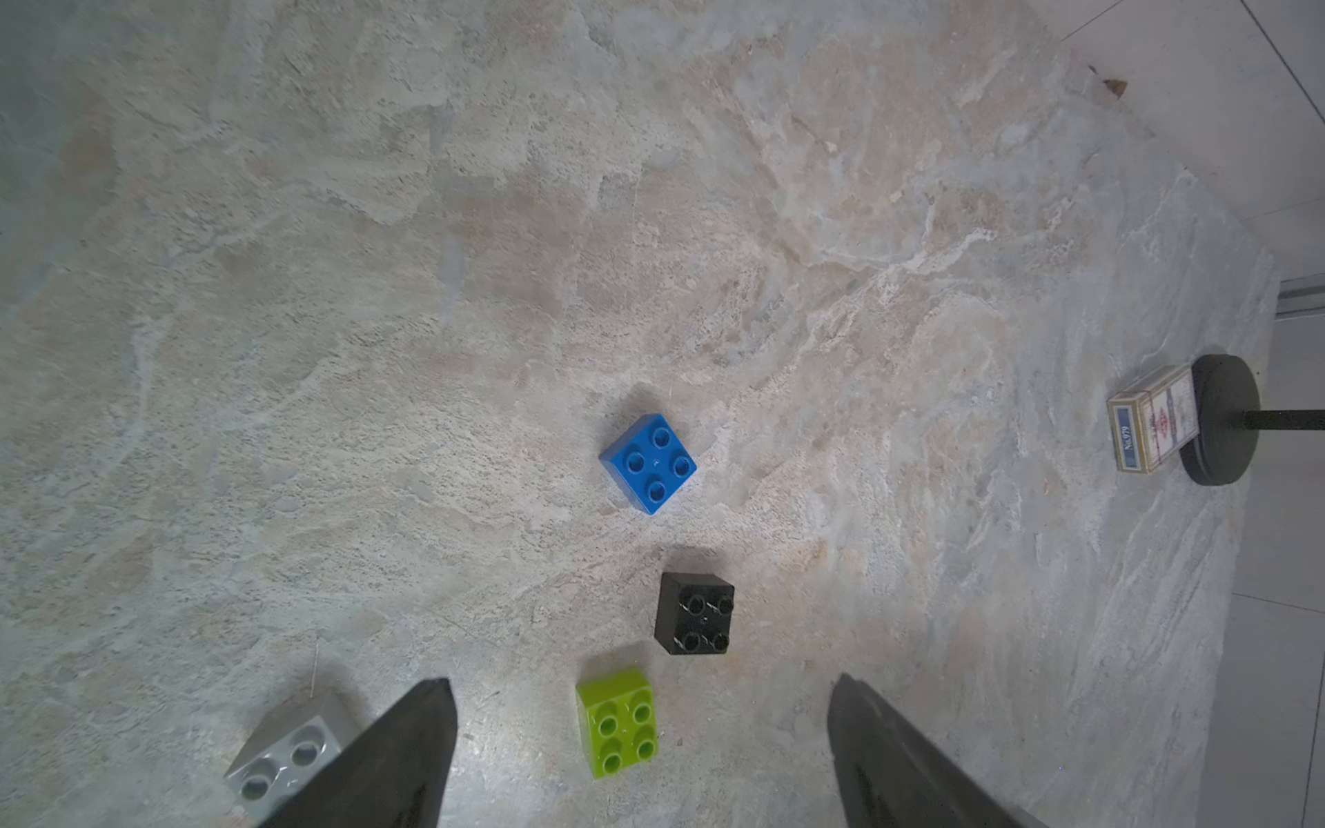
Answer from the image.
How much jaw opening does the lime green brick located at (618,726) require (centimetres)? 3.3 centimetres.
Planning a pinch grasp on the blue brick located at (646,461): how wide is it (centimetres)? 3.3 centimetres.
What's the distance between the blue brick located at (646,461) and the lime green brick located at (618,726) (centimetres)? 10.8 centimetres.
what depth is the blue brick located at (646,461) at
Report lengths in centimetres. 20.2 centimetres.
